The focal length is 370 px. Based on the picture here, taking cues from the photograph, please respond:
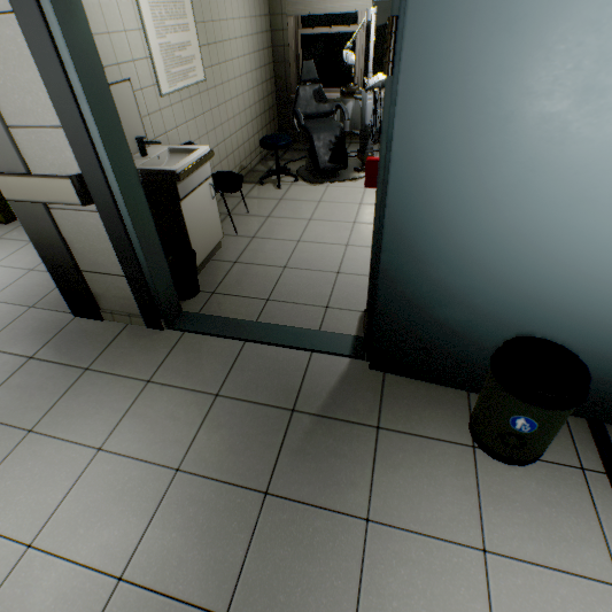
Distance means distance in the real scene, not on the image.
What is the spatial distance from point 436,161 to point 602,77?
1.74ft

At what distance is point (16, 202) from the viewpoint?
234cm

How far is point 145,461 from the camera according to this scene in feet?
6.47

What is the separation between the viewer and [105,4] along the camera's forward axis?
2657 mm

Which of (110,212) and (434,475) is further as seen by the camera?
(110,212)

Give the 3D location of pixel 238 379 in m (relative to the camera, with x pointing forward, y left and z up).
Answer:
(2.40, 0.45, -0.48)

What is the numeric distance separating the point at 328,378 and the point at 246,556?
3.56ft

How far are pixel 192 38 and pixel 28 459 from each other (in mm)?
4003

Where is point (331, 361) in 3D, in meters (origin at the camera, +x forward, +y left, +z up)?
(2.50, -0.17, -0.37)

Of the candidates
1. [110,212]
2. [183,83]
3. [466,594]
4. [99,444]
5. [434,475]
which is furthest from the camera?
[183,83]

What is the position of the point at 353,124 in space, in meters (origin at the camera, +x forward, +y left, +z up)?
(5.26, -0.66, 2.57)

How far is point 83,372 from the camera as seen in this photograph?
2490 millimetres

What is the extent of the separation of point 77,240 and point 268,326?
4.74 ft

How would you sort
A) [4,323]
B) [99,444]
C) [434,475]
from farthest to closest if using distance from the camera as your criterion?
[4,323] → [99,444] → [434,475]

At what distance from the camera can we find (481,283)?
1.77 meters

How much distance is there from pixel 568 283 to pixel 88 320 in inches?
126

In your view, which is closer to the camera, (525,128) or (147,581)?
(525,128)

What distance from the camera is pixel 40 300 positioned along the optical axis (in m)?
3.17

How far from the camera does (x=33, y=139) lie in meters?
2.05

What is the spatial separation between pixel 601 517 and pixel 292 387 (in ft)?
5.30

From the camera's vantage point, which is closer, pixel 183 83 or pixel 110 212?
pixel 110 212

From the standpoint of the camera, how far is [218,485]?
6.11 feet

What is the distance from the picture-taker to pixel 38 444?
2.07 metres
